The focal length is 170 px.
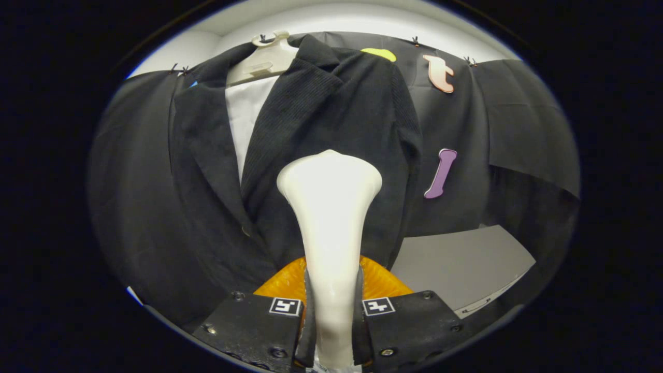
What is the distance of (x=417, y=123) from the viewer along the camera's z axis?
181mm

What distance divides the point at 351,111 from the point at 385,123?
0.139ft

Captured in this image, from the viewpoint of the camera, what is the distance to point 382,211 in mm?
193

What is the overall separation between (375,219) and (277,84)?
21.6cm

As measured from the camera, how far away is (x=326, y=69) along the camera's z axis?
15.4 centimetres

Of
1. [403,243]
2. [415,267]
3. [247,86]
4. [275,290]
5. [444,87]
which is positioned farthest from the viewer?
[444,87]

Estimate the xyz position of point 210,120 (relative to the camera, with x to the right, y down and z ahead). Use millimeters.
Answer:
(-162, -100, 149)

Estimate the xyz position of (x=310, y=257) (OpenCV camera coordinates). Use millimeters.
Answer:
(-19, 57, 111)

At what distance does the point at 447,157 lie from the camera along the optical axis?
69.5cm

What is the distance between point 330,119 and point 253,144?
3.40 inches

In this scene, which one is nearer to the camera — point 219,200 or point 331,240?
point 331,240

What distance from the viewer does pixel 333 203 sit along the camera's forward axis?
0.125 metres

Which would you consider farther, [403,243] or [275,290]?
[403,243]

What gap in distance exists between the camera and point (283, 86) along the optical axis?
0.144m

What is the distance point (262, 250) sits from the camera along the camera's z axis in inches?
7.22

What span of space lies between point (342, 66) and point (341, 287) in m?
0.264

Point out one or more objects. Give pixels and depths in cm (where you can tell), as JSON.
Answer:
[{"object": "white garment steamer", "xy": [330, 207], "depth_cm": 12.4}, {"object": "pale hanger", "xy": [264, 59]}, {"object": "dark jacket", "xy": [331, 114], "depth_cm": 16.5}]

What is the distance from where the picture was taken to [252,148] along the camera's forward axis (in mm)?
151
